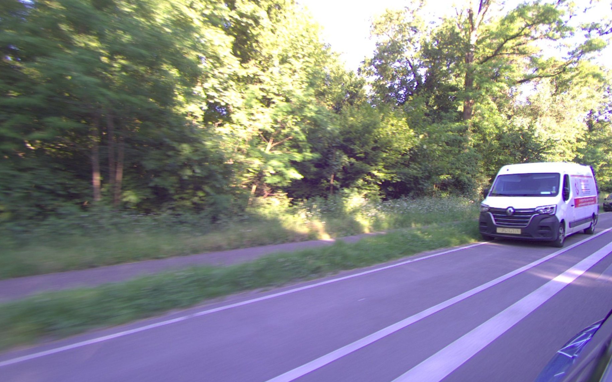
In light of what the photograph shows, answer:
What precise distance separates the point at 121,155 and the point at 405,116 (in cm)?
1214

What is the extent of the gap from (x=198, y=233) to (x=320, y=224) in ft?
13.3

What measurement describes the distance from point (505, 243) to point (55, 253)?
1100 cm

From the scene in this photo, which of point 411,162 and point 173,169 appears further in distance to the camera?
point 411,162

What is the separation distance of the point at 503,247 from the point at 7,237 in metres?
11.9

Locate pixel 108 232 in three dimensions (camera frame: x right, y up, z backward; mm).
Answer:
(-4914, -987, -8200)

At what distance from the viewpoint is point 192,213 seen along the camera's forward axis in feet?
33.9

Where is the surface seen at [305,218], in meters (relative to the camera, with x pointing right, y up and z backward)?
(-0.03, -0.97, -12.32)

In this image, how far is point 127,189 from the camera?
375 inches

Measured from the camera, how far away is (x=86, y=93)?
673cm

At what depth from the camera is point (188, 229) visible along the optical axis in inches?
366

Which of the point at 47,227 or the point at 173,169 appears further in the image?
the point at 173,169

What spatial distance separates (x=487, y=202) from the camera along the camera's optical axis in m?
9.96

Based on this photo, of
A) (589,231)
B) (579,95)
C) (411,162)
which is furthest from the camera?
(579,95)

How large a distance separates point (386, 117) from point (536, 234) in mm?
9228

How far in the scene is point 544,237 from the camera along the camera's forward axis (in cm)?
891

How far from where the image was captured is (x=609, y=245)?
9.08 meters

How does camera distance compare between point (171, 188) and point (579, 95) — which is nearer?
point (171, 188)

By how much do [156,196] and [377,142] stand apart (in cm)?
939

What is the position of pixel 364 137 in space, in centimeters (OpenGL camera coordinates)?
(258, 231, -1479)

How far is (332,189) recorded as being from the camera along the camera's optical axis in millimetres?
15909

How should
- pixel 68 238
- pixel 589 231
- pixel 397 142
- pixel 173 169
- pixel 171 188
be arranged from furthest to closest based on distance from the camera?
pixel 397 142, pixel 589 231, pixel 173 169, pixel 171 188, pixel 68 238

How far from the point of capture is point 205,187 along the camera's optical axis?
9.91 meters
